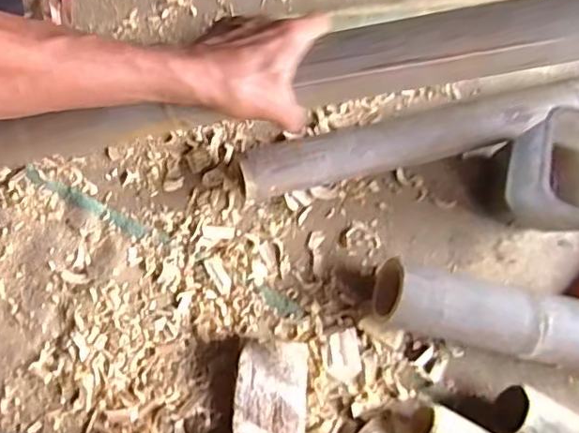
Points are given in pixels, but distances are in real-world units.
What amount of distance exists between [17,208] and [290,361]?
336 millimetres

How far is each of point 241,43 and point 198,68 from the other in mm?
47

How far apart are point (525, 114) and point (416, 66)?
258 millimetres

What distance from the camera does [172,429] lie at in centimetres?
57.1

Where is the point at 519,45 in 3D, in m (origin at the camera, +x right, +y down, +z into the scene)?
(0.173, -0.133, 0.450)

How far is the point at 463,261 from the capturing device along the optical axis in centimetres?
68.5

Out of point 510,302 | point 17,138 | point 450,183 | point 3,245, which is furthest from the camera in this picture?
point 450,183

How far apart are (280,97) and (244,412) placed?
0.329m

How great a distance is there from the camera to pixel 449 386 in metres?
0.659

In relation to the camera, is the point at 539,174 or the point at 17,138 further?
the point at 539,174

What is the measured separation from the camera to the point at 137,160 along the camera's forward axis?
611mm

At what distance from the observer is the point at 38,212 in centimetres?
57.2

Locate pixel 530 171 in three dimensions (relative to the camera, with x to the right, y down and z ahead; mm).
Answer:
(235, -47, 597)

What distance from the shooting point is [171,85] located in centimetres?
38.5

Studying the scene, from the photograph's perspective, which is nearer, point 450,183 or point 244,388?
point 244,388

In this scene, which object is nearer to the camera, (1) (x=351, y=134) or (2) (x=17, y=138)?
(2) (x=17, y=138)

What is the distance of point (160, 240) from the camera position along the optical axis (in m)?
0.602

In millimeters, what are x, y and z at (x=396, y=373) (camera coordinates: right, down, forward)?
(110, 168, 638)

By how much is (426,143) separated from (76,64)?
16.03 inches

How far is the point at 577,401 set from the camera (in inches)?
26.85

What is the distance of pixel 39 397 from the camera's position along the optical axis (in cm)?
54.5

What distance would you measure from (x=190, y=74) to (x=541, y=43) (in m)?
0.271

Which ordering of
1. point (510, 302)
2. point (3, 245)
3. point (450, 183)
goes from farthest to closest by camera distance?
point (450, 183) > point (510, 302) > point (3, 245)
